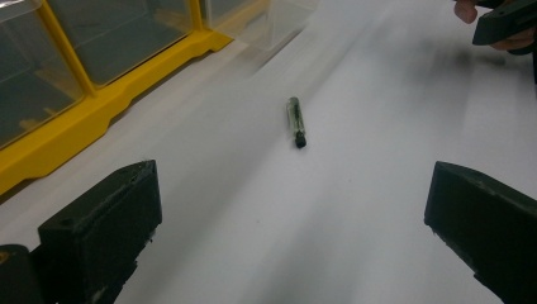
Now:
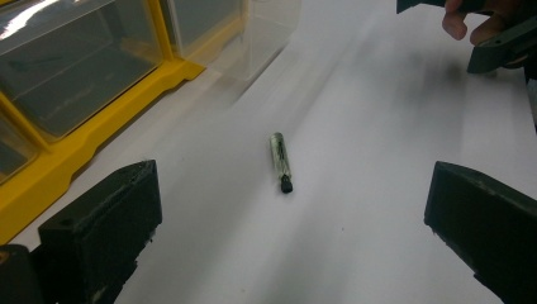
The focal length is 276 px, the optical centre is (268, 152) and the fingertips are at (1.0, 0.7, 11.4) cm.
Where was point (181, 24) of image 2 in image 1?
out of view
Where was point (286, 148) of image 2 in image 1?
[302, 110]
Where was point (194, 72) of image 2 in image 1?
[219, 44]
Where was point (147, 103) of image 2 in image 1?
[176, 66]
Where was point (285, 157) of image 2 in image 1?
[300, 117]
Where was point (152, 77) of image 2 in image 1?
[183, 43]
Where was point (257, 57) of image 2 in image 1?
[279, 33]
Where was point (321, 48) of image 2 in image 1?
[337, 31]
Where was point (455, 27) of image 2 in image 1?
[466, 11]
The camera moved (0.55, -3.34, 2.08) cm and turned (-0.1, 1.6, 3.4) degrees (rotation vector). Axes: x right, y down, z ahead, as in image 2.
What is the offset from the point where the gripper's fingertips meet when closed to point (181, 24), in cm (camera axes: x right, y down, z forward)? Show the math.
Same point in image 1: out of view, so can't triangulate
Depth by eye ≈ 22.3 cm
Right of the camera = (x − centre x) × depth ÷ focal length = (181 − 268) × 22.3 ÷ 276 = -7.0 cm
Down from the camera = (y − centre y) × depth ÷ focal length = (24 − 152) × 22.3 ÷ 276 = -10.3 cm
Offset = (right, down, depth) − fingertips = (-7.0, -10.3, 22.3) − (1.0, 0.7, 11.4) = (-8.0, -11.0, 10.9) cm
If I closed now, would that point be between the fingertips? no
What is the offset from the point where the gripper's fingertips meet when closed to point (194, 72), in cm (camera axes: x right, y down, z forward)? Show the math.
Same point in image 1: (219, 44)
Lens distortion: small
Without the rotation = (219, 44) rotated by (0.1, -1.6, -3.4) degrees = (205, 46)
Parallax in y = 46 − 72 = -26 px
Pixels from centre = 46 − 152 = -106 px
Depth = (focal length × move down − pixels from centre × move ahead) ÷ parallax = (276 × (-3.34) − (-106) × 2.08) ÷ (-26) = (-921.84 − (-220.48)) ÷ (-26) = -701.36 ÷ (-26) = 27.0 cm
Right of the camera = (x − centre x) × depth ÷ focal length = (194 − 268) × 27.0 ÷ 276 = -7.2 cm
Down from the camera = (y − centre y) × depth ÷ focal length = (72 − 152) × 27.0 ÷ 276 = -7.8 cm
Offset = (right, down, depth) − fingertips = (-7.2, -7.8, 27.0) − (1.0, 0.7, 11.4) = (-8.2, -8.5, 15.6) cm
If I closed now, would that point be between the fingertips? no
